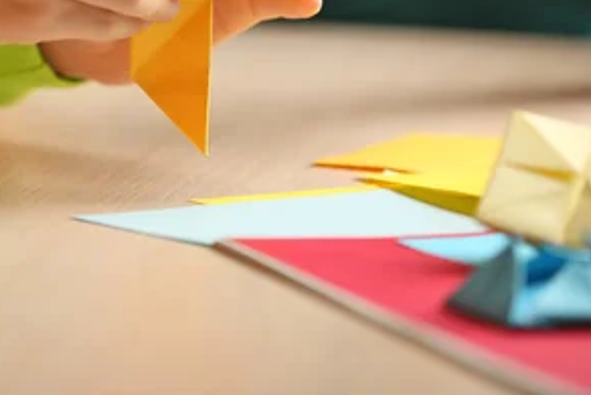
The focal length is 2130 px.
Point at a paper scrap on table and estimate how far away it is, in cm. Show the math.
Position in the image: (294, 219)
Endpoints: (79, 219), (472, 219)
Size in the image = 472 - 79 = 393 px
Physical size ~ 13.8 cm
Distance = focal length * physical size / size in the image = 2130 * 13.8 / 393 = 74.8 cm
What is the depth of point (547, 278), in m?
0.65
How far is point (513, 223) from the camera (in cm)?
71.3
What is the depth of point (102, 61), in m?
0.89
